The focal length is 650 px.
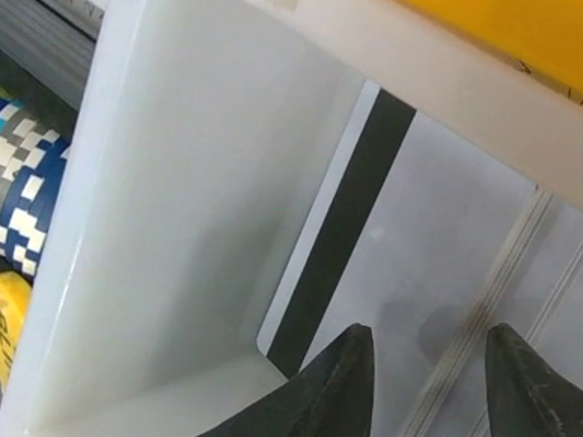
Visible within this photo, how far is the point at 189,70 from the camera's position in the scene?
4.89 inches

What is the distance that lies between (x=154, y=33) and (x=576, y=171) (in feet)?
0.248

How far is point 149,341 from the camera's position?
0.516 feet

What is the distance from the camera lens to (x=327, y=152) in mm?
173

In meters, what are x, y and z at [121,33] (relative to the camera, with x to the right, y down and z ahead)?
(-0.027, -0.030, 0.118)

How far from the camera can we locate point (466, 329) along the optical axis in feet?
0.503

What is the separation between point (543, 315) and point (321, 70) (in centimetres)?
7.6

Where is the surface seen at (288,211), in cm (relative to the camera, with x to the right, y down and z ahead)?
(0.0, -0.2, 17.8)

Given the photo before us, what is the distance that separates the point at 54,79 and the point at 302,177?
2.54 inches

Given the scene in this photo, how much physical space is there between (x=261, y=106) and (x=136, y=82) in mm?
31

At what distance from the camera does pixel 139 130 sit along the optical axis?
0.411 feet

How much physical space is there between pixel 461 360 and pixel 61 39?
14.2 cm

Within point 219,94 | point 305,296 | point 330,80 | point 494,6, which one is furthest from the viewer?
point 305,296

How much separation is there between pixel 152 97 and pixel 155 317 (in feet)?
0.178

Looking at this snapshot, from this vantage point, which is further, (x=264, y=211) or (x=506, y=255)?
(x=264, y=211)

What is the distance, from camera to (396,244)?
16.4cm

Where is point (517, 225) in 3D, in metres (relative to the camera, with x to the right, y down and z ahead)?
(0.051, 0.001, 0.143)

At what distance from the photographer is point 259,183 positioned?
0.520ft

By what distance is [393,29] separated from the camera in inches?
3.32

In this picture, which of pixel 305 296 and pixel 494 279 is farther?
pixel 305 296

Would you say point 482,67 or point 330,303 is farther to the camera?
point 330,303

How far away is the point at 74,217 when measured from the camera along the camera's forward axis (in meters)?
0.131

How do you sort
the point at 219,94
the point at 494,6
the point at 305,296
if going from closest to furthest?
the point at 494,6, the point at 219,94, the point at 305,296
